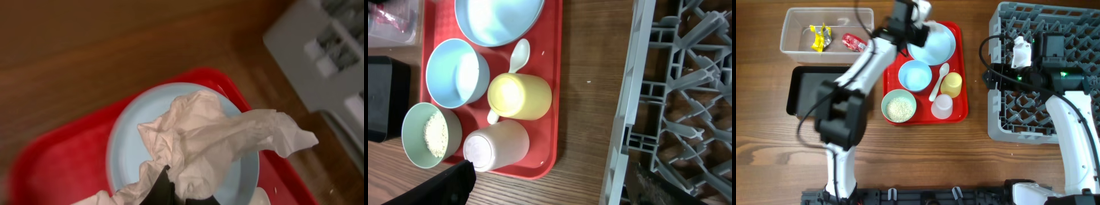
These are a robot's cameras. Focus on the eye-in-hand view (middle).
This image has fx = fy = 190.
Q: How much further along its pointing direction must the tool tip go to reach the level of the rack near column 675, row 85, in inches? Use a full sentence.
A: Along the tool axis, the rack near column 675, row 85 sits beyond the tool tip by 5.4in.
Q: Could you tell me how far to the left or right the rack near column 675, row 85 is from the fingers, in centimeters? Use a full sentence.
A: Laterally, the rack near column 675, row 85 lies away from the gripper tips by 15.3cm right.
